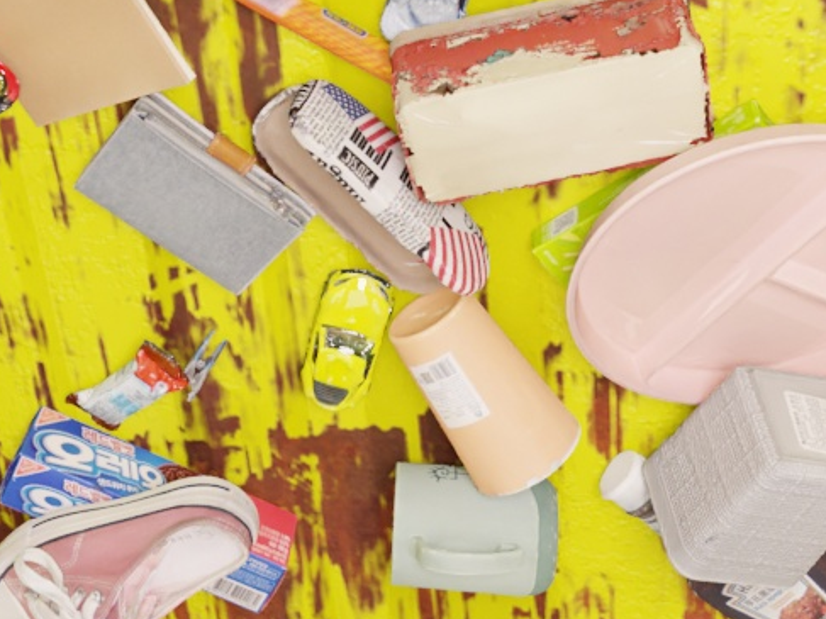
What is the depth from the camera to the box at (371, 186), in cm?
92.9
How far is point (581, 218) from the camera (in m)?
0.918
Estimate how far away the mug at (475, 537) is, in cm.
102.6
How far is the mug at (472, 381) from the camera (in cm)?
99.0
